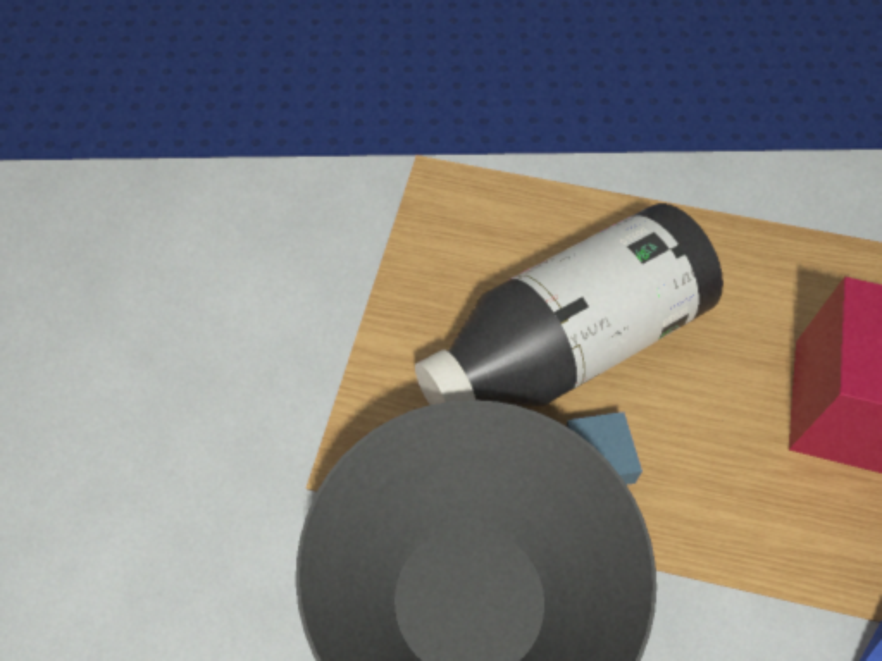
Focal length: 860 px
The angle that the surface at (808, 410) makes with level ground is 90°.
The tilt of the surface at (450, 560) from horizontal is 0°.
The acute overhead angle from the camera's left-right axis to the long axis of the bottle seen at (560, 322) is 32°.
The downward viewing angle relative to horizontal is 59°.
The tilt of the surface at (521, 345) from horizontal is 37°.
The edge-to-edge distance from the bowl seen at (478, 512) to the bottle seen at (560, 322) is 1.8 cm.
